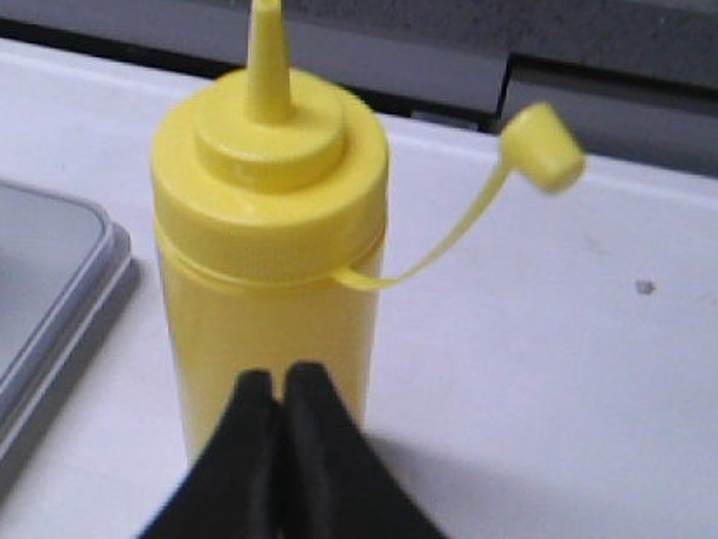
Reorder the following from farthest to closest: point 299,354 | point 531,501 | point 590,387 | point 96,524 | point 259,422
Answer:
point 590,387 → point 531,501 → point 96,524 → point 299,354 → point 259,422

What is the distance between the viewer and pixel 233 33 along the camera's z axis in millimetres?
495

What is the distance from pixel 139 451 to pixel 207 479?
10.35 inches

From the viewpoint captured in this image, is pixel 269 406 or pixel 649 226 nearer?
pixel 269 406

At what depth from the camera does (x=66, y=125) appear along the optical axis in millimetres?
472

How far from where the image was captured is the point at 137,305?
0.383 meters

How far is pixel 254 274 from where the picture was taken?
0.202 meters

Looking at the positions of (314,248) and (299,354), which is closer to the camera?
(314,248)

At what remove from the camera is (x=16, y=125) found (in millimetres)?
469

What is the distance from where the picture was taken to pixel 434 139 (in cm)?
48.3

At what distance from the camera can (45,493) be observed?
1.048 ft

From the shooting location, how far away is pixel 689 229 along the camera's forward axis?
1.459 feet

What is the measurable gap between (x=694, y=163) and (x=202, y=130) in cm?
36.2

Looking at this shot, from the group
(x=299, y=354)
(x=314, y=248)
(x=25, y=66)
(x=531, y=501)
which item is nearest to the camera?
(x=314, y=248)

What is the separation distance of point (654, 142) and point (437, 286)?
164 mm

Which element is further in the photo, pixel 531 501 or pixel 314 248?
pixel 531 501

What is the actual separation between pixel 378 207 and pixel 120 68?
1.170 ft

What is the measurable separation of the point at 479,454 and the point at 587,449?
0.042 m

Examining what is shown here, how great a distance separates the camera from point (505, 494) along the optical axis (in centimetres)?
33.6

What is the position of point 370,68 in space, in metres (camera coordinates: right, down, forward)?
(0.007, -0.117, 0.494)

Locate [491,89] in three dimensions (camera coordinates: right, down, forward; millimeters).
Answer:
(74, -102, 483)

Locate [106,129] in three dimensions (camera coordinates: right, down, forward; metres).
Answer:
(-0.143, -0.080, 0.472)
